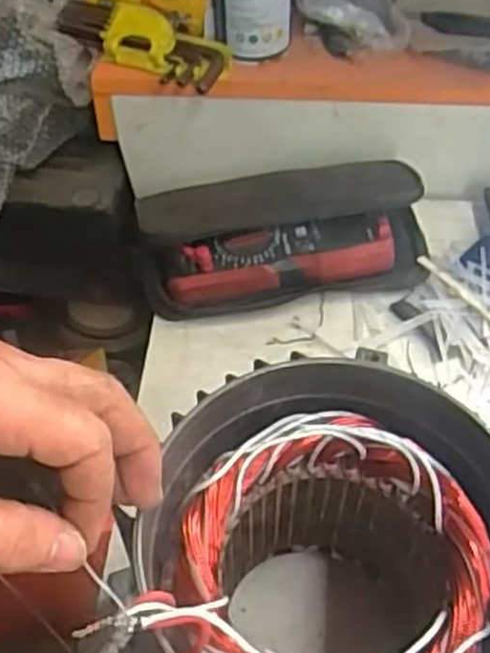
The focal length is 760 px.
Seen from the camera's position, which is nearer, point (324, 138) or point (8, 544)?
point (8, 544)

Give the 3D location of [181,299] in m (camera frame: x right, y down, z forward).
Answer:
(-0.051, -0.022, 0.616)

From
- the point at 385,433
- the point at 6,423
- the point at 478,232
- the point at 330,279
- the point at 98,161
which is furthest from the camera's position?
the point at 98,161

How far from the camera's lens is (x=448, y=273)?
0.62 meters

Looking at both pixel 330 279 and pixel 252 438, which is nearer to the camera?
pixel 252 438

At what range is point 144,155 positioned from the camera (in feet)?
2.31

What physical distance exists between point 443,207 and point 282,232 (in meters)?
0.17

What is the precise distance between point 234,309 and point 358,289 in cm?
10.3

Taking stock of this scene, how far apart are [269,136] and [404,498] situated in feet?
1.34

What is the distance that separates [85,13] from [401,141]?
30.5cm

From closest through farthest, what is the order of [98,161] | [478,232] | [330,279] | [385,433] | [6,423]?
[6,423], [385,433], [330,279], [478,232], [98,161]

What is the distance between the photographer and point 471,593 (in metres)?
0.33

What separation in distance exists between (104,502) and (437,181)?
0.53 m

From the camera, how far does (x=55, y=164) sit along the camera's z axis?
770 mm

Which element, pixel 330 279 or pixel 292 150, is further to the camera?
pixel 292 150

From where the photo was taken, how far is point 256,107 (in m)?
0.66

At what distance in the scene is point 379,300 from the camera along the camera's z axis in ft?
2.05

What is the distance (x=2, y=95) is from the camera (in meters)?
0.68

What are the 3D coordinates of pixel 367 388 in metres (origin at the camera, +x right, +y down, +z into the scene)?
(0.056, 0.028, 0.353)

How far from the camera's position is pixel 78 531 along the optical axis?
27.7cm

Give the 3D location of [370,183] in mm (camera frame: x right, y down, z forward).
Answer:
(102, -117, 623)

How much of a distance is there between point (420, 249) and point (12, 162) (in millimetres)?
385

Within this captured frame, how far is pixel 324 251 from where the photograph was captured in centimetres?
60.8
